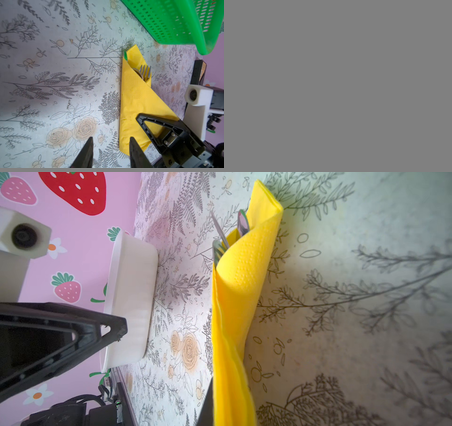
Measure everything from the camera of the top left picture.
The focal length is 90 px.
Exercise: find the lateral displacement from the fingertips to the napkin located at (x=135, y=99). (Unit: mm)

right 46 millimeters

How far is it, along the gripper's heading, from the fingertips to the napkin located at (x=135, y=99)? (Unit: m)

0.09 meters

